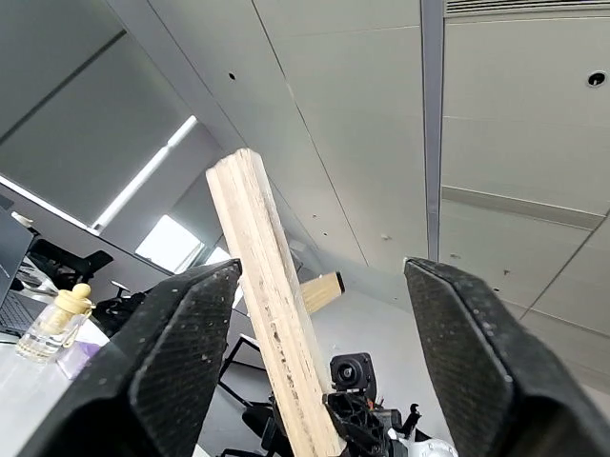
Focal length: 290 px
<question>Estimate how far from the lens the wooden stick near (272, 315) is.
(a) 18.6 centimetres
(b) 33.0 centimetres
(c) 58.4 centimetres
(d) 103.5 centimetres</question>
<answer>a</answer>
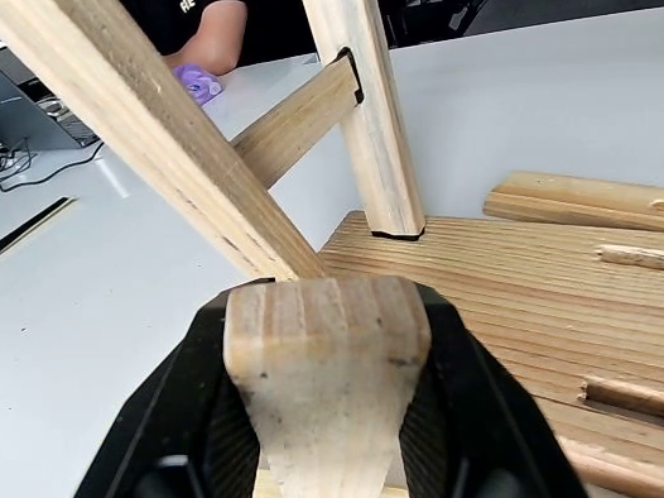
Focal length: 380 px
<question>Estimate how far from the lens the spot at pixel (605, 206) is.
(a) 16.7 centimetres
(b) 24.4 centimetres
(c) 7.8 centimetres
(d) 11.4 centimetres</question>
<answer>b</answer>
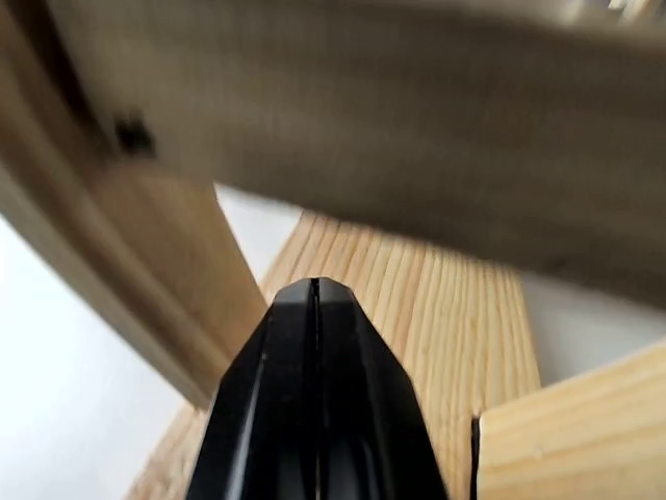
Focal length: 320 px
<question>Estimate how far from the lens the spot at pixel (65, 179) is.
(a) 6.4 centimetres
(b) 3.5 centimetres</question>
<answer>a</answer>
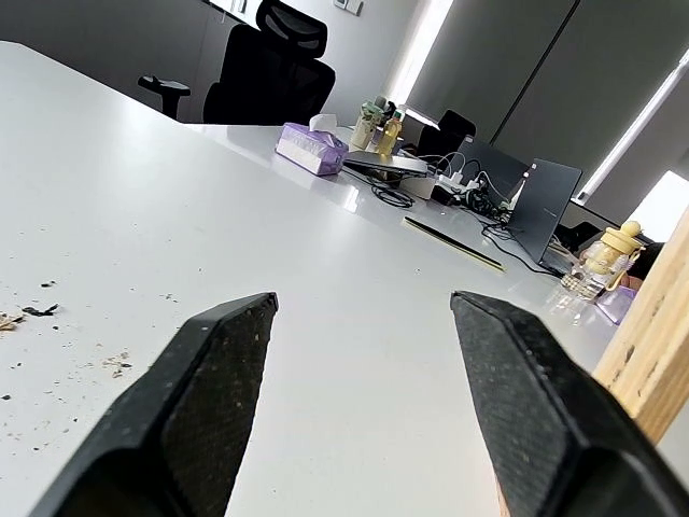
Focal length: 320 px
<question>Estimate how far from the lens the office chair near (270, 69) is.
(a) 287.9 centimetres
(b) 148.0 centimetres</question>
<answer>b</answer>
